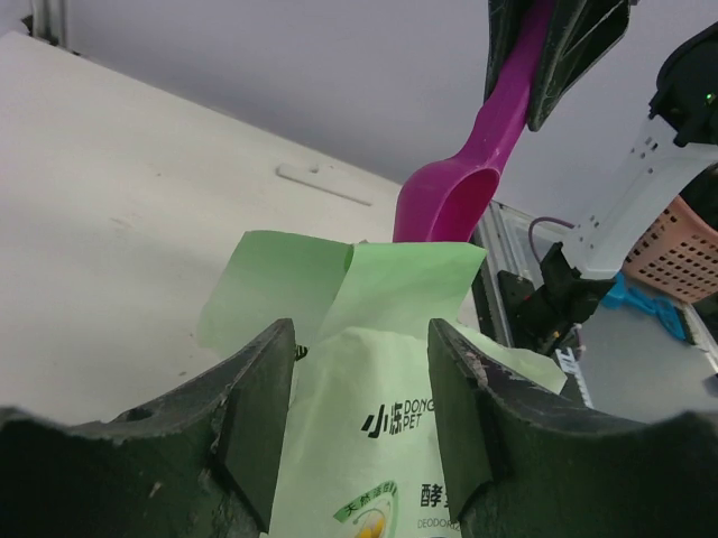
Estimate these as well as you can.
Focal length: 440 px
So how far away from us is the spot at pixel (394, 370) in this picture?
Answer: Approx. 18 centimeters.
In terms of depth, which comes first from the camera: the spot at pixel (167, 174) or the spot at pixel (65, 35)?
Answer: The spot at pixel (167, 174).
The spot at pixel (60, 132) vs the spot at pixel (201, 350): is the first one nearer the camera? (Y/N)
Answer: N.
